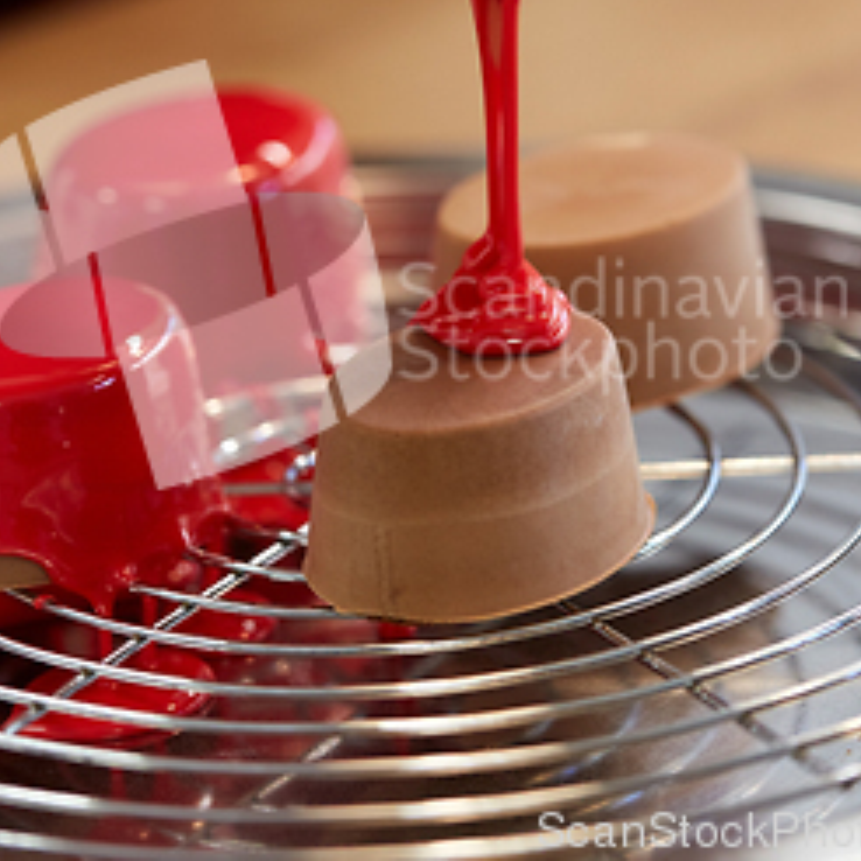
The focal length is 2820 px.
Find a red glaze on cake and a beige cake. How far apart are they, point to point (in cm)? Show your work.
Red glaze on cake: pixel (26, 456), depth ≈ 54.9 cm
Beige cake: pixel (642, 253), depth ≈ 60.6 cm
Offset across the image ≈ 13.1 cm
Depth offset = 60.6 - 54.9 = 5.7 cm
Distance = sqrt(offset across the image^2 + depth offset^2) = sqrt(13.1^2 + 5.7^2) = 14.3 cm
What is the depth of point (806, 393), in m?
0.66
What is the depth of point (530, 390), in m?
0.53
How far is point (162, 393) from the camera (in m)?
0.56
